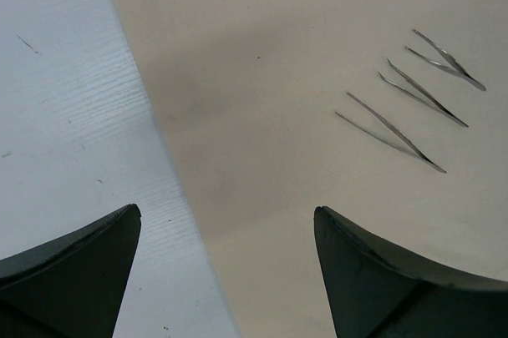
The along-axis distance from the fingertips to the tweezers near x=416, y=153 works out to 14.3 centimetres.
In the photo, the tweezers near x=416, y=153 is found to the right of the gripper.
